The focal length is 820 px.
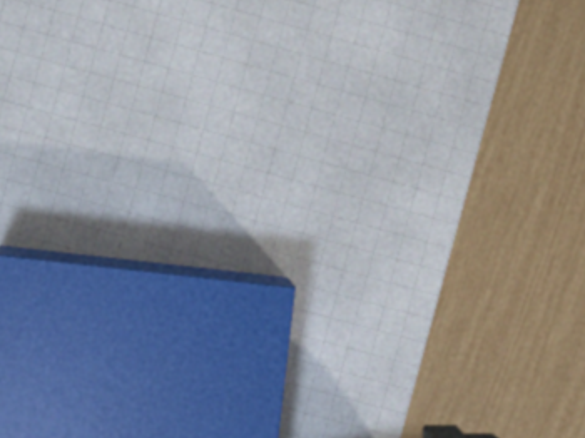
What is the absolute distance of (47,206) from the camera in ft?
1.124

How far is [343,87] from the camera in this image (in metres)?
0.356

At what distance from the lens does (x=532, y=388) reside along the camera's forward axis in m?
0.377

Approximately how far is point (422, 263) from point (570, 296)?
0.068m

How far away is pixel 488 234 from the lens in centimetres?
37.0

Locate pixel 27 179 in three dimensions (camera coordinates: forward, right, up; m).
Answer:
(0.341, -0.112, 0.016)

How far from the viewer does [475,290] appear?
0.371 metres

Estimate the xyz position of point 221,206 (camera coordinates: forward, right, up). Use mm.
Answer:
(353, -31, 5)

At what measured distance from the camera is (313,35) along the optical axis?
0.353 metres

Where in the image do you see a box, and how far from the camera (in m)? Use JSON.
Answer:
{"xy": [127, 370], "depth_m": 0.324}

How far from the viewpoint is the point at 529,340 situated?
0.376 metres

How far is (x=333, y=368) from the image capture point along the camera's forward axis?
364 millimetres
